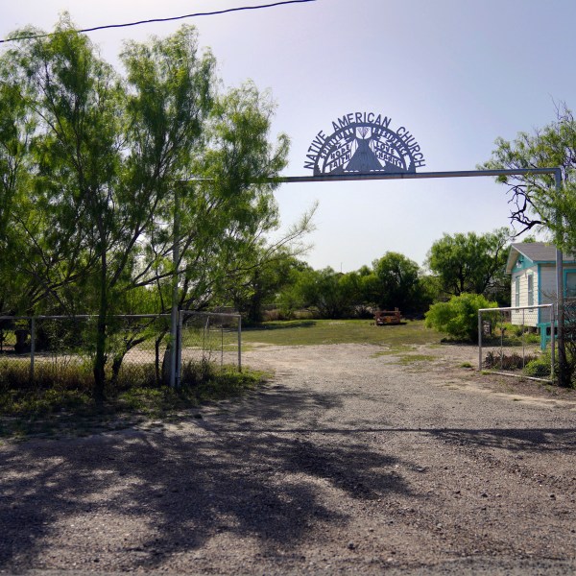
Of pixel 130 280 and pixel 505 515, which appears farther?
pixel 130 280

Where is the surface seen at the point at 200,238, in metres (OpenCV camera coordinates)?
(-1.76, -0.99, 12.78)

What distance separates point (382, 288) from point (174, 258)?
4482 centimetres

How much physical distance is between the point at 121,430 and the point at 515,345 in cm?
2015

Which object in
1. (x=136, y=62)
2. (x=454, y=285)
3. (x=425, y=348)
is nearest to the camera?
(x=136, y=62)

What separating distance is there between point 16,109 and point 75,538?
9458 mm

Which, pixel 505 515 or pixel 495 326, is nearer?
pixel 505 515

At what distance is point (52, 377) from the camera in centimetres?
1359

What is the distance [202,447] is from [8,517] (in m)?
3.17

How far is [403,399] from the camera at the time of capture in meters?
12.7

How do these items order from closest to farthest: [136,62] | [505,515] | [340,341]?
1. [505,515]
2. [136,62]
3. [340,341]

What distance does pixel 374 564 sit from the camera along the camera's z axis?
4.45 metres

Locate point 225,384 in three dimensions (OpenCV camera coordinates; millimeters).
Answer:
(-1454, 2230, 14758)

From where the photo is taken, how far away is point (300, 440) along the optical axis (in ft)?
28.6

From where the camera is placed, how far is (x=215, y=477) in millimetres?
6746

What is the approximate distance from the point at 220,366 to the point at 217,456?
9.00m

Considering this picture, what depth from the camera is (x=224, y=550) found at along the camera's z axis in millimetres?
4688

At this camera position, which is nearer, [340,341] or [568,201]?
[568,201]

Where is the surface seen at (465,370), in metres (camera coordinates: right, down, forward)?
(5.13, 2.38, 18.48)

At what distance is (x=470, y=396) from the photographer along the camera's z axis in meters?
13.2

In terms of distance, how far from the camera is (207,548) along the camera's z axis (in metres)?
4.73

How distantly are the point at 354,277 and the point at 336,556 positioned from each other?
53.4 metres

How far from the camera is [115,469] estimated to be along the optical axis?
7105mm
